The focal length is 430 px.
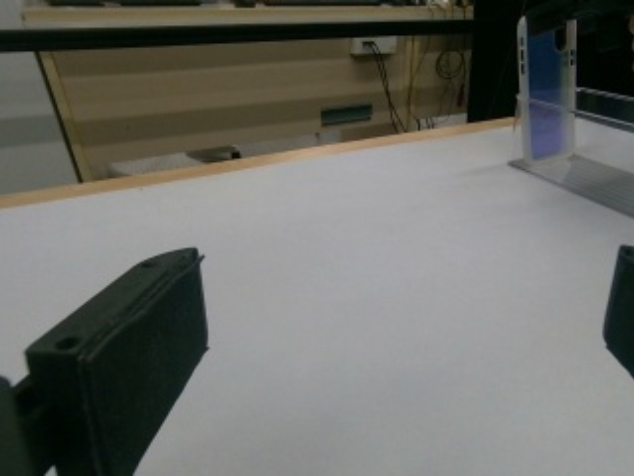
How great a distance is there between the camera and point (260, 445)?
0.178 meters

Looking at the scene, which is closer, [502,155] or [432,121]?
[502,155]

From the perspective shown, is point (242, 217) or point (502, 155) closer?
point (242, 217)

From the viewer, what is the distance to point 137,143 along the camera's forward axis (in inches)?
55.49

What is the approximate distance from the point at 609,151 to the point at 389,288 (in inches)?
9.66

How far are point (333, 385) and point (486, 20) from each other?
1.481 m

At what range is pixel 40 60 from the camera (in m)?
1.210

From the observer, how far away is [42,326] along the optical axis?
253 mm

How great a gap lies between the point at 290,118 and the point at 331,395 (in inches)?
57.05

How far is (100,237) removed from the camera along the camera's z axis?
0.343 meters

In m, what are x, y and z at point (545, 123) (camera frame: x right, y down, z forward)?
(0.223, -0.111, 0.398)

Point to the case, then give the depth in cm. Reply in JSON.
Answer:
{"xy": [545, 94], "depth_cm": 42.4}

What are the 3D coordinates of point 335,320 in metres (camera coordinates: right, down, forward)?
(0.011, 0.047, 0.243)

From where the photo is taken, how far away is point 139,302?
0.072 metres

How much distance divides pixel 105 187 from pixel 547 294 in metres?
0.448

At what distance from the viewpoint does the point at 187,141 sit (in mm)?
1465

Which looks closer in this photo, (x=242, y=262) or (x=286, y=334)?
(x=286, y=334)

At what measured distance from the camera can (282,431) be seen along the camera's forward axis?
0.183 m
